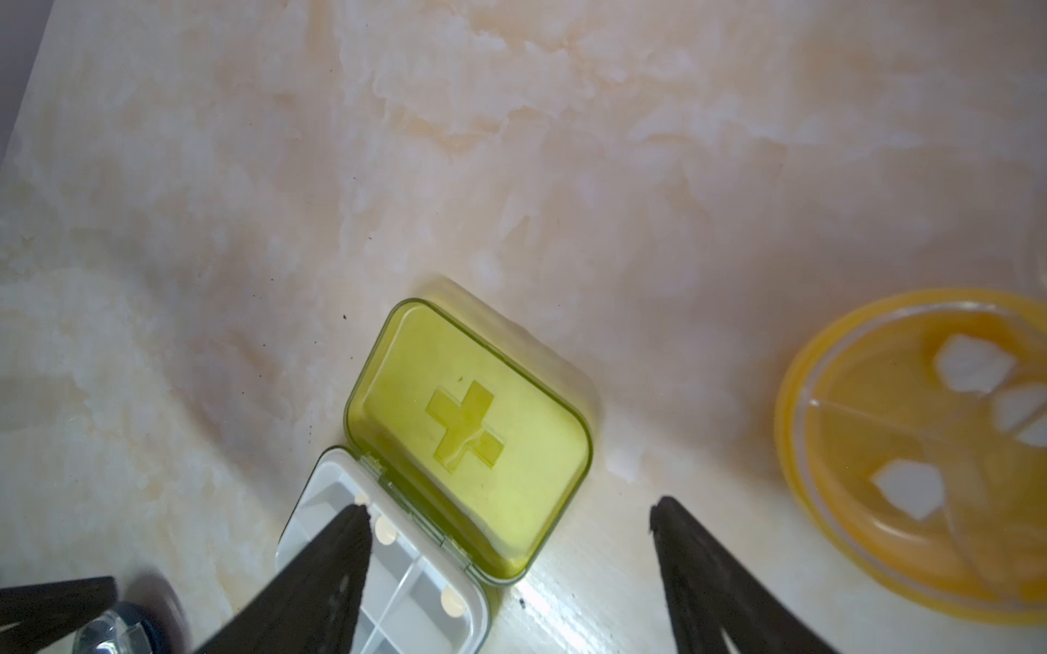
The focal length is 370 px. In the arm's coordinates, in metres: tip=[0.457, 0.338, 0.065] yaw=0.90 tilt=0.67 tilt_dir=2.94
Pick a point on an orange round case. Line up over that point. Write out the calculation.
Orange round case: pixel (907, 454)
Going straight down, the gripper lands at: (557, 476)
Offset right in the image ~ 0.101 m
Offset up in the image ~ 0.018 m
Image right, in the arm's axes = (cos(yaw), sin(yaw)) = (cos(0.90), sin(0.90)) = (0.622, 0.783)
Image up, in the arm's axes = (-sin(yaw), cos(yaw)) = (-0.783, 0.622)
Move = offset right * image right + offset up * image up = 0.101 * (0.622, 0.783) + 0.018 * (-0.783, 0.622) = (0.049, 0.090) m
Target = tip + move = (0.457, 0.338) + (0.049, 0.090) = (0.506, 0.428) m
Distance to move = sqrt(0.049**2 + 0.090**2) = 0.102 m
Already lined up (within 0.02 m)? 0.102 >= 0.02, so no
